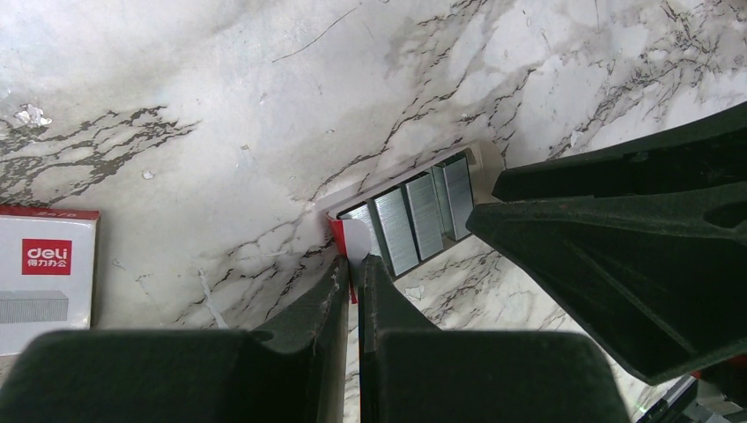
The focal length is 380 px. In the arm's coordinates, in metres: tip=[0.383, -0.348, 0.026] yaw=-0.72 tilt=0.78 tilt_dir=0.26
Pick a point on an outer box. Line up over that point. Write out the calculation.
Outer box: at (43, 274)
Where the gripper would land: (348, 257)
Error right in the picture ≈ -0.094 m
Error up in the picture ≈ 0.015 m, ignoring height (the point only appears below the landing spot because of the viewpoint)
Picture right, in the arm's axes = (cos(yaw), sin(yaw)) = (cos(-0.72), sin(-0.72)) = (0.752, -0.659)
Picture up, in the arm's axes = (-sin(yaw), cos(yaw)) = (0.659, 0.752)
Move = error right · picture right + error up · picture up = -0.094 · (0.752, -0.659) + 0.015 · (0.659, 0.752) = (-0.061, 0.073) m
Goal = tip + move = (0.383, -0.348) + (-0.061, 0.073) = (0.322, -0.275) m
Distance to move = √((-0.061)² + 0.073²) = 0.095 m
Lined up before moving (within 0.02 m)? 0.095 ≥ 0.02, so no
